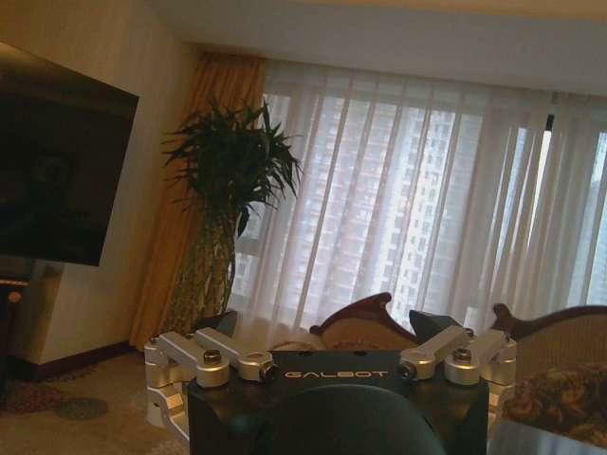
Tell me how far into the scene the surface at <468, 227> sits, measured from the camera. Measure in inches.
I'd estimate 96 in.
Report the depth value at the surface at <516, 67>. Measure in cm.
It's roughly 204 cm from the lens.
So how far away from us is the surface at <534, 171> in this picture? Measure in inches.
Looks like 94 in.
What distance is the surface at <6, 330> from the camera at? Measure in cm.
161 cm.
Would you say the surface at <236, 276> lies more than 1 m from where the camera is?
yes
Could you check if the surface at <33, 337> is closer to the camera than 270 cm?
yes
